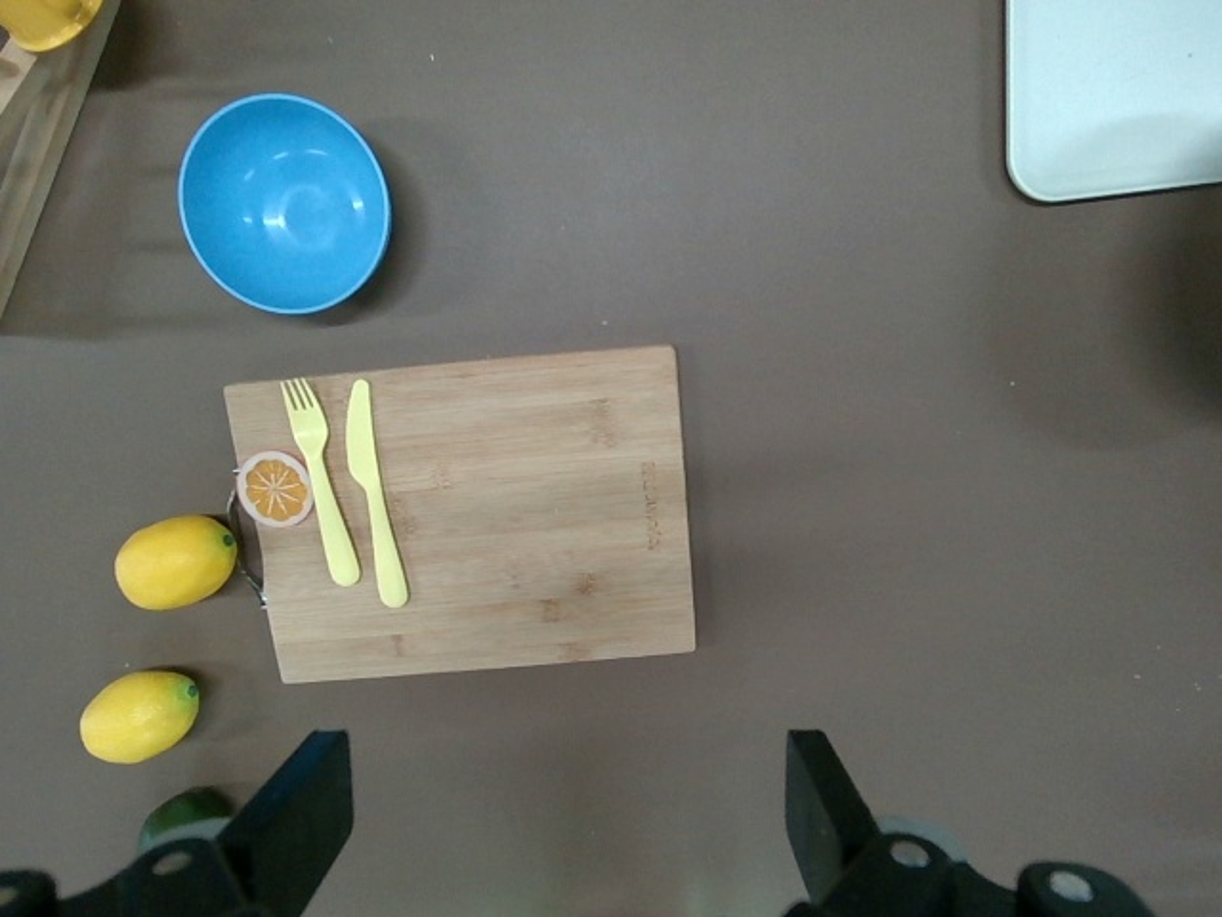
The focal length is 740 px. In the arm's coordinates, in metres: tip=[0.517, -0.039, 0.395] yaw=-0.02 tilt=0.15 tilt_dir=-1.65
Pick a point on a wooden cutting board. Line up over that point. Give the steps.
Wooden cutting board: pixel (531, 469)
Going straight down, the gripper lands at: (607, 426)
Gap right in the picture ~ -0.056 m
Gap up in the picture ~ -0.031 m
Picture right, in the arm's axes = (cos(yaw), sin(yaw)) = (cos(-0.02), sin(-0.02)) = (1.000, -0.020)
Picture up, in the arm's axes = (-sin(yaw), cos(yaw)) = (0.020, 1.000)
Move = gap right * picture right + gap up * picture up = -0.056 * (1.000, -0.020) + (-0.031) * (0.020, 1.000) = (-0.057, -0.030) m
Goal = tip + move = (0.517, -0.039) + (-0.057, -0.030) = (0.460, -0.069) m
Length of the move = sqrt((-0.057)**2 + (-0.030)**2) = 0.064 m
Lined up before moving (within 0.02 m)? 0.064 >= 0.02, so no
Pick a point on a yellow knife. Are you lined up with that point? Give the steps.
Yellow knife: pixel (363, 449)
Going straight down, the gripper lands at: (607, 426)
Gap right in the picture ~ -0.180 m
Gap up in the picture ~ -0.014 m
Picture right, in the arm's axes = (cos(yaw), sin(yaw)) = (cos(-0.02), sin(-0.02)) = (1.000, -0.020)
Picture up, in the arm's axes = (-sin(yaw), cos(yaw)) = (0.020, 1.000)
Move = gap right * picture right + gap up * picture up = -0.180 * (1.000, -0.020) + (-0.014) * (0.020, 1.000) = (-0.180, -0.010) m
Goal = tip + move = (0.517, -0.039) + (-0.180, -0.010) = (0.337, -0.049) m
Length of the move = sqrt((-0.180)**2 + (-0.010)**2) = 0.180 m
Lined up (within 0.02 m)? 0.180 >= 0.02, so no
